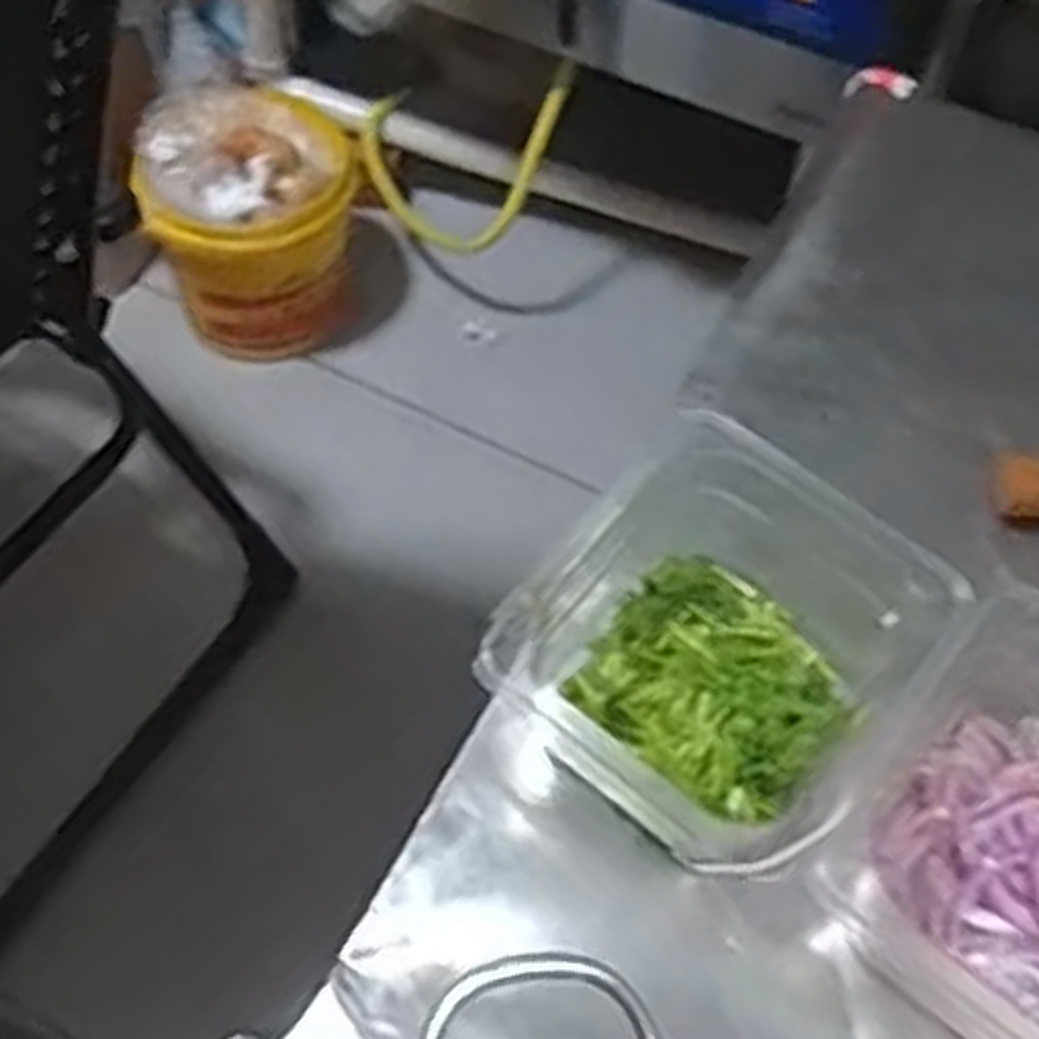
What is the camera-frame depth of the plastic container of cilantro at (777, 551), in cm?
59.8
